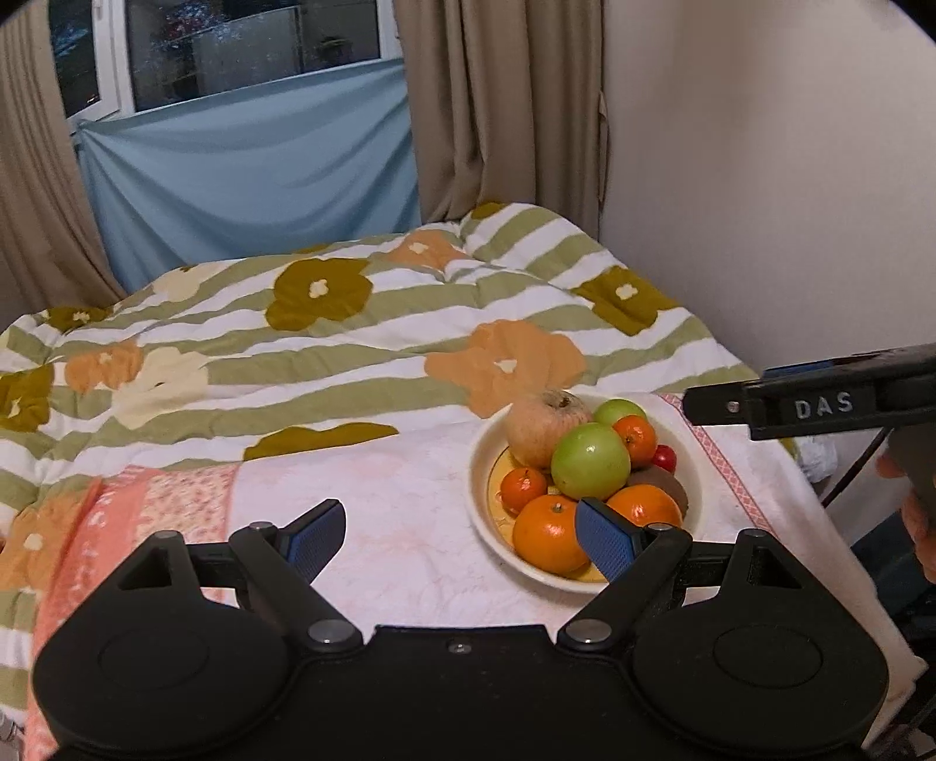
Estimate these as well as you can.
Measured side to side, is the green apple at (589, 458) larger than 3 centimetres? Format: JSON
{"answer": true}
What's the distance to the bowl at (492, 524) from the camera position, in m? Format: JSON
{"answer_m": 0.319}
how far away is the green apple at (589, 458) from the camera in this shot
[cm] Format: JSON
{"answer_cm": 28.1}
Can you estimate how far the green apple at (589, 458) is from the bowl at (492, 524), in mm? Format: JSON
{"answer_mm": 91}
